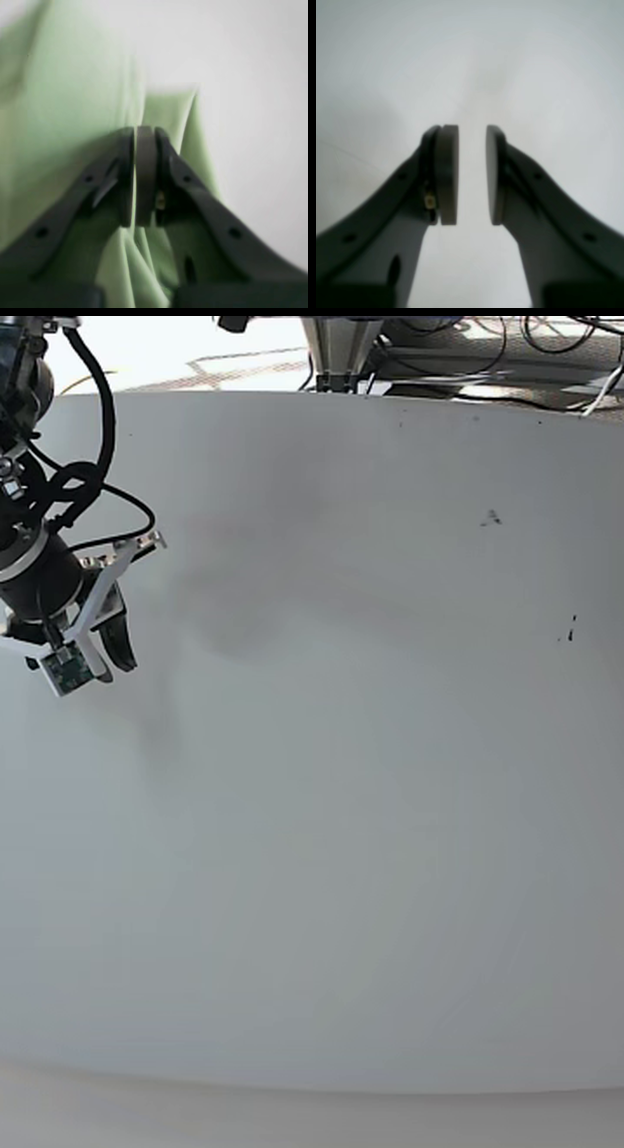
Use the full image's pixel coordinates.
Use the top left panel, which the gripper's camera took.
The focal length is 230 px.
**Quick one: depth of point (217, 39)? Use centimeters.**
~14.6 cm

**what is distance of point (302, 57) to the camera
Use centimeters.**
~13.8 cm

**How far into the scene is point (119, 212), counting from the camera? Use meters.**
~0.098 m

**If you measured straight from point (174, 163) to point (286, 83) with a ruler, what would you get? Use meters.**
~0.095 m

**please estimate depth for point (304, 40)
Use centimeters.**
~13.7 cm

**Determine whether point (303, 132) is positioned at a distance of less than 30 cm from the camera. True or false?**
true

